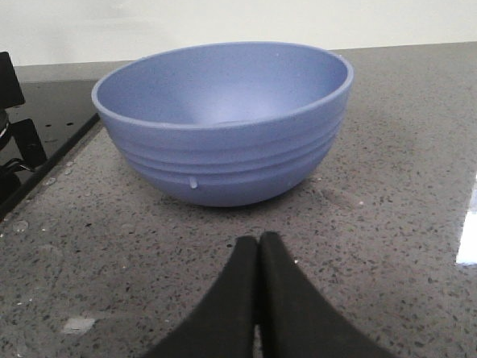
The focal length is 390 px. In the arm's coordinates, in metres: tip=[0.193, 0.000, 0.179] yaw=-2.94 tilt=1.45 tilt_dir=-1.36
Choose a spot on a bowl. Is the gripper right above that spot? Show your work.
Bowl: pixel (246, 93)
Where the gripper would land: below the picture
Error right in the picture ≈ -0.009 m
Error up in the picture ≈ 0.204 m
Picture right, in the arm's axes = (cos(yaw), sin(yaw)) = (cos(-2.94), sin(-2.94)) = (-0.980, -0.200)
Picture up, in the arm's axes = (-sin(yaw), cos(yaw)) = (0.200, -0.980)
Move = error right × picture right + error up × picture up = -0.009 × (-0.980, -0.200) + 0.204 × (0.200, -0.980) = (0.050, -0.198) m
New position = tip + move = (0.193, 0.000) + (0.050, -0.198) = (0.243, -0.198) m
Length of the move = √(0.050² + (-0.198)²) = 0.204 m
Lined up (within 0.02 m)? 0.204 ≥ 0.02, so no
